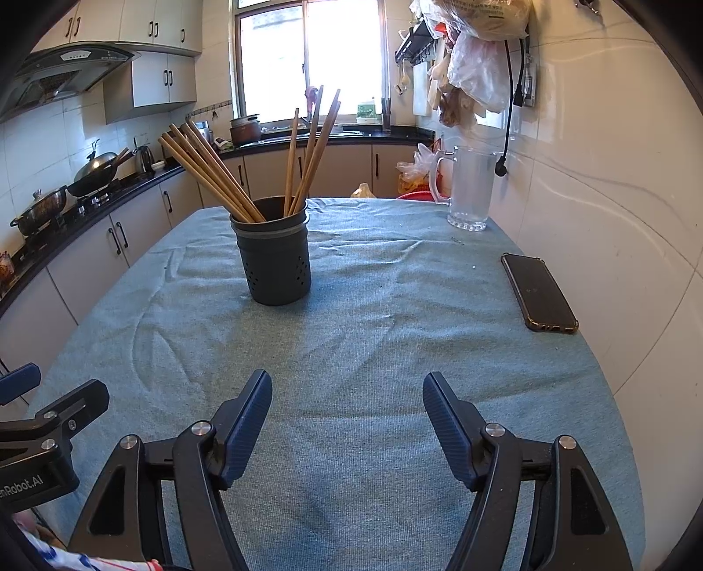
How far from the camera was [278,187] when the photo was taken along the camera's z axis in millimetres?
1437

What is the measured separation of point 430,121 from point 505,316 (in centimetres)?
143.2

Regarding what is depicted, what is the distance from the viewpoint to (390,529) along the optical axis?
0.400 feet

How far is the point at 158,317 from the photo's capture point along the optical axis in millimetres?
279

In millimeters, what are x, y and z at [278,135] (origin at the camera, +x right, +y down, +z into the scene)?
(-509, -1257, 1696)

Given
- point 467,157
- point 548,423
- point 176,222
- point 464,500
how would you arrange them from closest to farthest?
point 464,500
point 548,423
point 467,157
point 176,222

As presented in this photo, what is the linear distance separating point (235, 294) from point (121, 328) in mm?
172

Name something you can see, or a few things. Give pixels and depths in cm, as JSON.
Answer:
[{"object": "blue-cloth table", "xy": [396, 352], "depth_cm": 24.0}]

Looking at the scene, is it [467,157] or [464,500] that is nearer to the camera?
[464,500]

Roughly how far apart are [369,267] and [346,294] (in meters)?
0.062

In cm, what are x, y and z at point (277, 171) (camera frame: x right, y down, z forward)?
(-39.2, -75.3, 137.4)

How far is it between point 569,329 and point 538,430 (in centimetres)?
15.0

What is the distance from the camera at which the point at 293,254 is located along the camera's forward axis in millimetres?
264

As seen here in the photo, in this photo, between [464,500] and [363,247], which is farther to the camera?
[363,247]

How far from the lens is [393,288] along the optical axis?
1.025ft

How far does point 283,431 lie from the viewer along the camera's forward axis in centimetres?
18.0

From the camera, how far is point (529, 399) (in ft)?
0.610

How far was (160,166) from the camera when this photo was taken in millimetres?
1291
